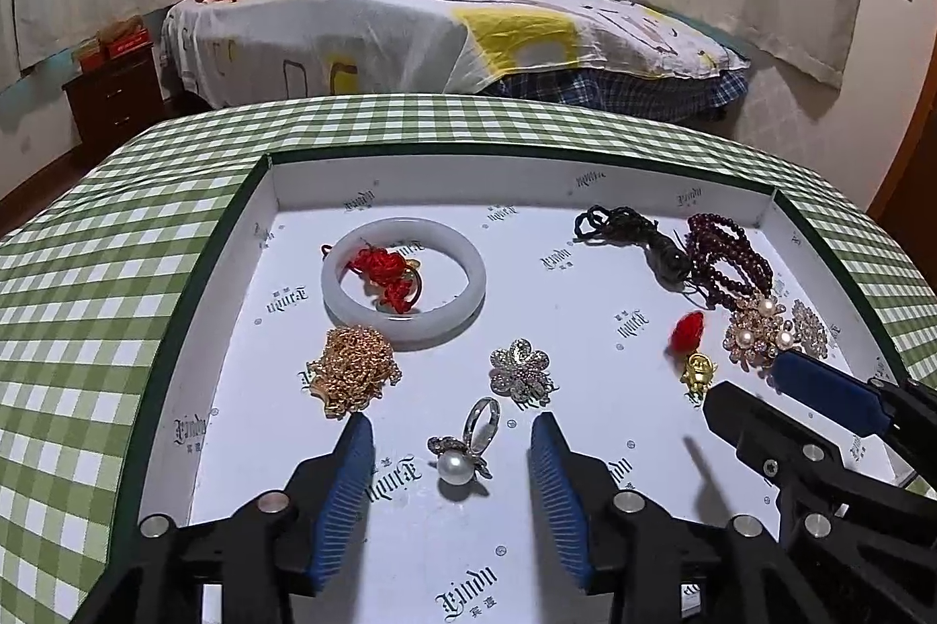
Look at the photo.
Width-wise, the silver flower brooch comes in at 22 mm.
Depth comparison of the bed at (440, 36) and the white tray: the farther is the bed.
The camera is separated from the silver flower brooch by 147 mm.
